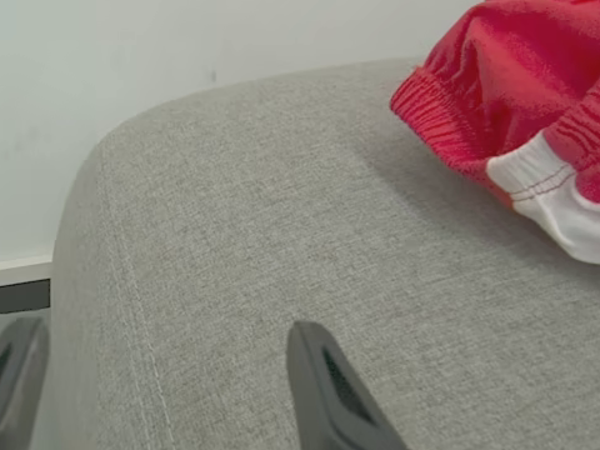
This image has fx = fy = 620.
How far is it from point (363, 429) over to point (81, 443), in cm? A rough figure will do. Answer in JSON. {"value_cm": 16}
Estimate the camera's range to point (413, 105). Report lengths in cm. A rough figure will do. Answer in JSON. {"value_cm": 24}
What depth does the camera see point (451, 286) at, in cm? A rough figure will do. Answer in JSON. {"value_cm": 20}
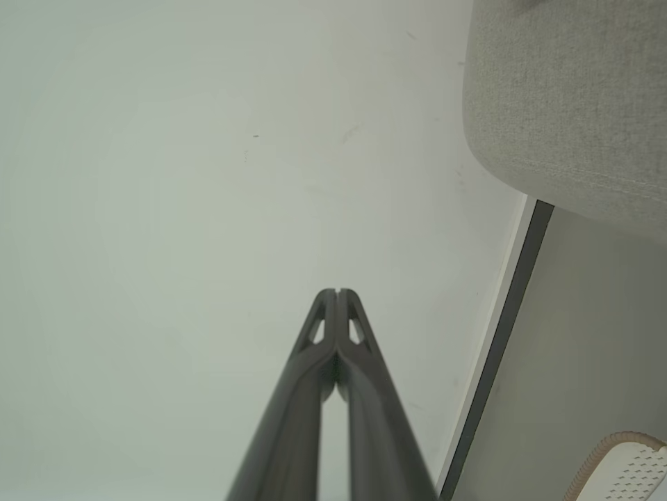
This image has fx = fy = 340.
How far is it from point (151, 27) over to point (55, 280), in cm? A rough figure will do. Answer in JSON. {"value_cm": 52}
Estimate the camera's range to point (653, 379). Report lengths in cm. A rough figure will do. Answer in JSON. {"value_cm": 44}
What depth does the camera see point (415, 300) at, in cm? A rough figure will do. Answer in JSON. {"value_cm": 73}
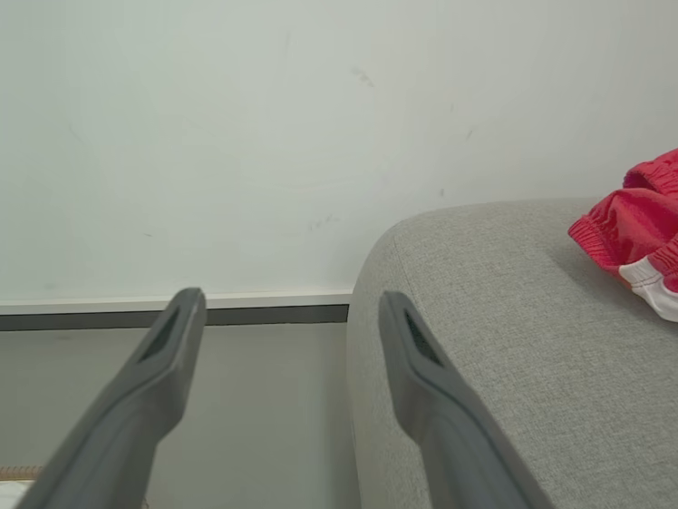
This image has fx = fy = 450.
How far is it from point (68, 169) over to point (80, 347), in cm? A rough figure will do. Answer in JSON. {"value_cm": 33}
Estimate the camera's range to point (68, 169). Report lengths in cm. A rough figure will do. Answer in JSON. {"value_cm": 66}
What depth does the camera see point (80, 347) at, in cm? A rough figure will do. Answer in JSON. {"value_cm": 76}
